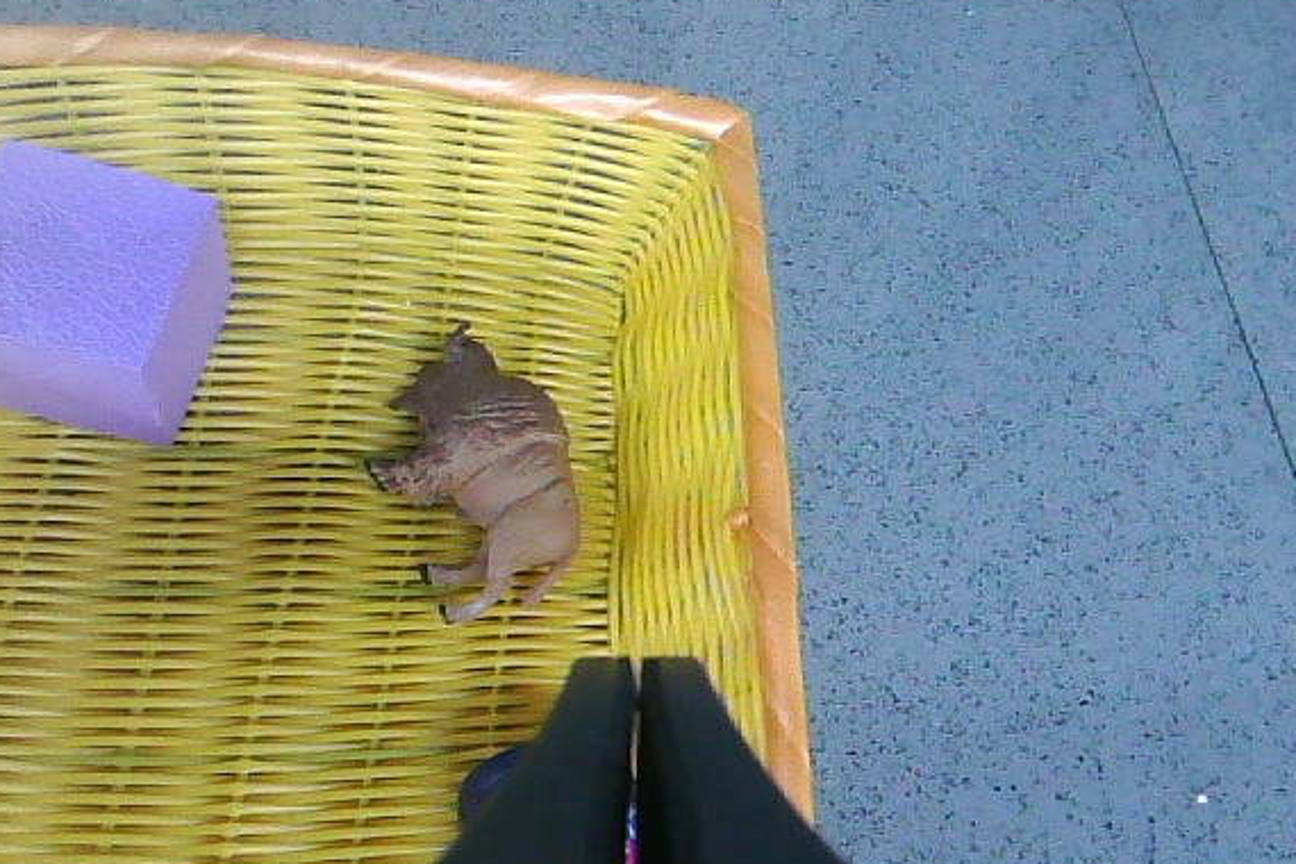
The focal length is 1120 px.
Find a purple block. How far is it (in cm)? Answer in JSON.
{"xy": [76, 298], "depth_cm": 31.0}
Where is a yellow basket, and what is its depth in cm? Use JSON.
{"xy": [205, 715], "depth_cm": 32.8}
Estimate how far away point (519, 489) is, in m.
0.346
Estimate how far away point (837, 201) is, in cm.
45.5
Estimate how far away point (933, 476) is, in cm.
40.8
